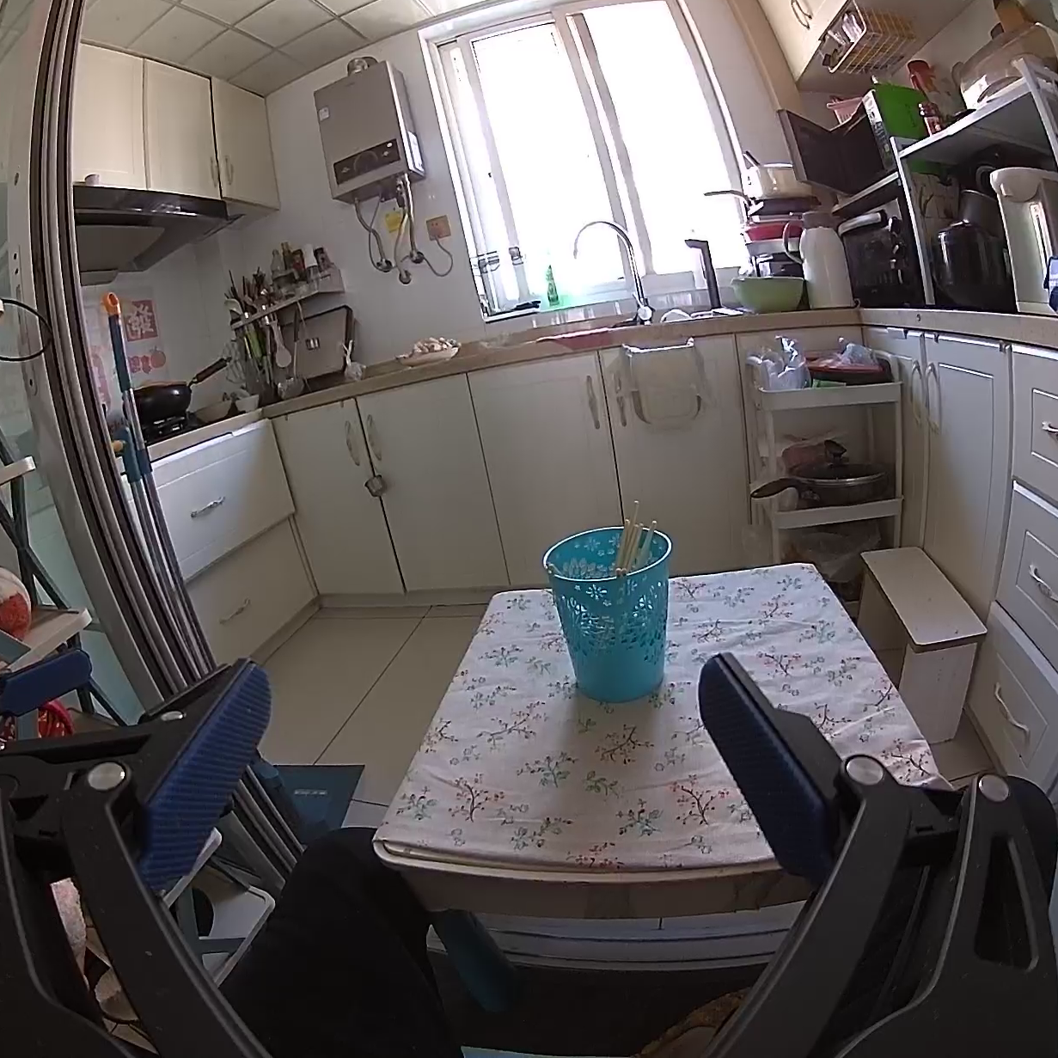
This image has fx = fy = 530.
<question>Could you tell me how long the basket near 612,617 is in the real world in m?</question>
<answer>0.192 m</answer>
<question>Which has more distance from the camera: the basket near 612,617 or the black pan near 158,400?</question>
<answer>the black pan</answer>
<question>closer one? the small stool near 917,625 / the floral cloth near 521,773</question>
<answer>the floral cloth</answer>
